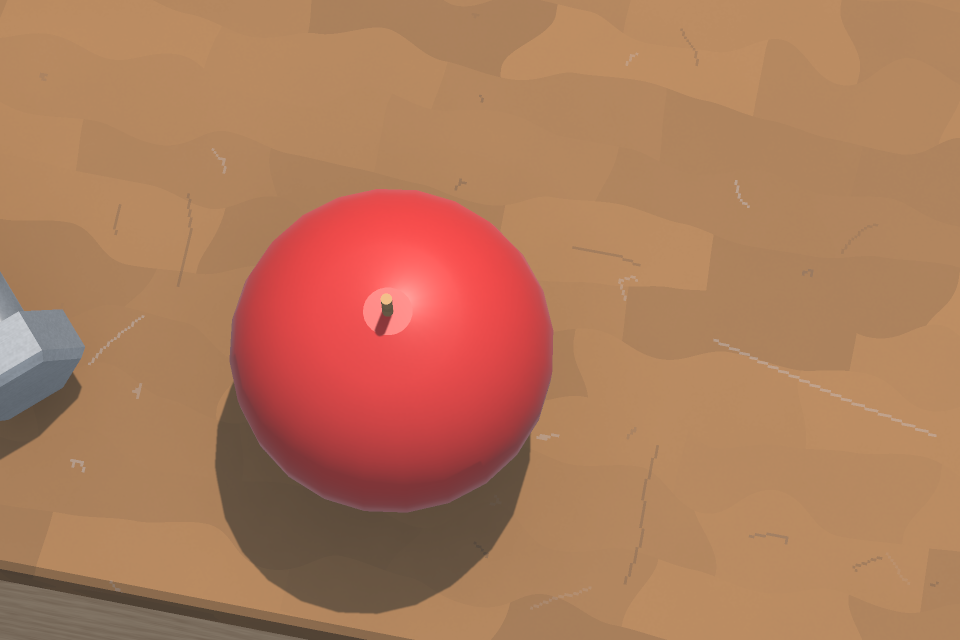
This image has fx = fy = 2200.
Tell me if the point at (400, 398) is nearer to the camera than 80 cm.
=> Yep.
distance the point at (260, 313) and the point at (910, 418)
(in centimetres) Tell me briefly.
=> The distance separating the point at (260, 313) and the point at (910, 418) is roughly 17.1 cm.
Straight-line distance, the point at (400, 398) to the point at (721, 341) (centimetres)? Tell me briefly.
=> The point at (400, 398) and the point at (721, 341) are 10.9 cm apart.
